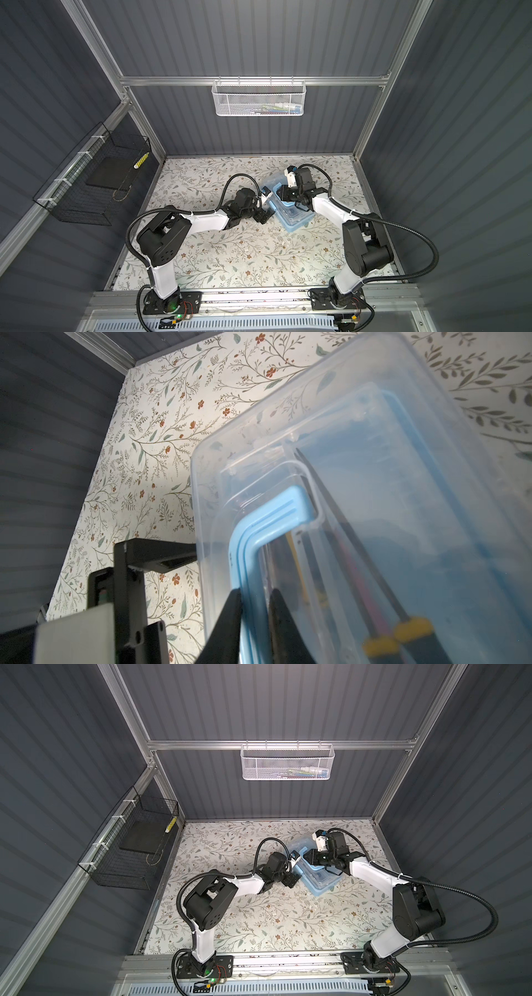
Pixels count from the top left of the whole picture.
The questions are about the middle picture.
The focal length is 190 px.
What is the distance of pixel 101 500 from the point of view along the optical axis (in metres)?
0.483

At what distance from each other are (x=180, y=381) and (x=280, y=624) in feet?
1.535

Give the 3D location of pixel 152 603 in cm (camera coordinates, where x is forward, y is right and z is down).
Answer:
(30.7, -17.0, 16.8)

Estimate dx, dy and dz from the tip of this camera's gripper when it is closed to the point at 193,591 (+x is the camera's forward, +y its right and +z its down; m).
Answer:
(0.175, -0.090, 0.082)

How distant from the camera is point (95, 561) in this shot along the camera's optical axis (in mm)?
434

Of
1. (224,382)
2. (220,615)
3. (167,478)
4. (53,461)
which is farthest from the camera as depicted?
(53,461)

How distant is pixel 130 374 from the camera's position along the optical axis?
0.557 m

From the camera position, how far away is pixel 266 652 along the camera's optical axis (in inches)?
3.25

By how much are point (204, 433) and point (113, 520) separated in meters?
0.302

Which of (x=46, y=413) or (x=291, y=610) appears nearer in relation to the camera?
(x=291, y=610)

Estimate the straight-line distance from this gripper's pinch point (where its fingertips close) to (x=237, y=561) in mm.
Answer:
20

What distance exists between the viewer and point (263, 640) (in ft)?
0.277

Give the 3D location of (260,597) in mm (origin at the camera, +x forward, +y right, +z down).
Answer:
(92, 2, 48)

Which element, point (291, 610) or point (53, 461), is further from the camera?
point (53, 461)

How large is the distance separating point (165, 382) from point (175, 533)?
0.346 metres

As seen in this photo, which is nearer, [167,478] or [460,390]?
[460,390]

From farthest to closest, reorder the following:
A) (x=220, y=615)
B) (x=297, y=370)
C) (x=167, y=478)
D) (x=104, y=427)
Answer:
(x=104, y=427) → (x=167, y=478) → (x=297, y=370) → (x=220, y=615)

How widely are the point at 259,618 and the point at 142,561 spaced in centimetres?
10.7

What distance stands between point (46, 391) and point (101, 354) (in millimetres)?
180

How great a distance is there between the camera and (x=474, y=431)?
15.6 centimetres

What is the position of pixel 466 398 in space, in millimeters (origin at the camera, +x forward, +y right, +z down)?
(162, 184, -79)

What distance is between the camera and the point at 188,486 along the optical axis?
0.323 meters

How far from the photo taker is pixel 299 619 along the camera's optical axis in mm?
183

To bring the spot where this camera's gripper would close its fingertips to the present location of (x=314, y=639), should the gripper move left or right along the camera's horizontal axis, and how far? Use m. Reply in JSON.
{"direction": "right", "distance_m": 0.056}

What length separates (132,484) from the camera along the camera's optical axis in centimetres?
41.9

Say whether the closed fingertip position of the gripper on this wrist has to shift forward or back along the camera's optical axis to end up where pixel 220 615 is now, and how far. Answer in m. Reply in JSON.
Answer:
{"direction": "back", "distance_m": 0.019}

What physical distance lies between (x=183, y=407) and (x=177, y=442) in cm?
7.2
